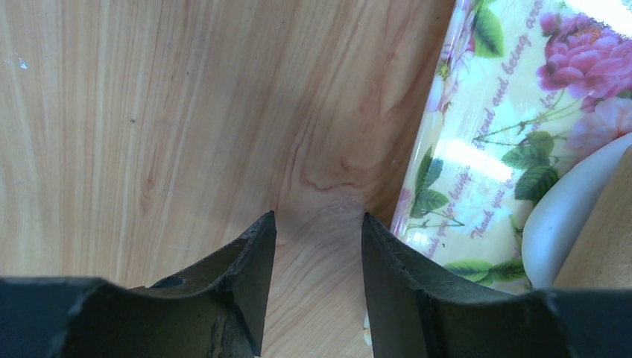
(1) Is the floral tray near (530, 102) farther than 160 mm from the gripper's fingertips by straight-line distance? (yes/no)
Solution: No
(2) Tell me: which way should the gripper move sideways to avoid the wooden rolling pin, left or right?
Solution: Left
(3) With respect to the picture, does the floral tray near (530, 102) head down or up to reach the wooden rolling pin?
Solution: Down
